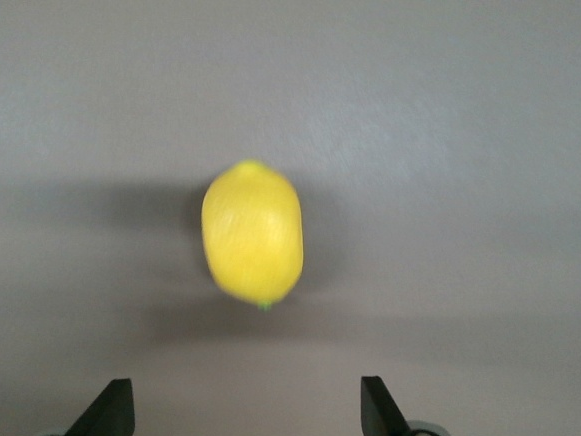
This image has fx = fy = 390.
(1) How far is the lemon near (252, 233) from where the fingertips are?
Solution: 75 millimetres away.
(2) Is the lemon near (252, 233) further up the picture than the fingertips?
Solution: Yes.
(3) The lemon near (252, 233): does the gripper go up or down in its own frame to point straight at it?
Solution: It's up in the gripper's frame.
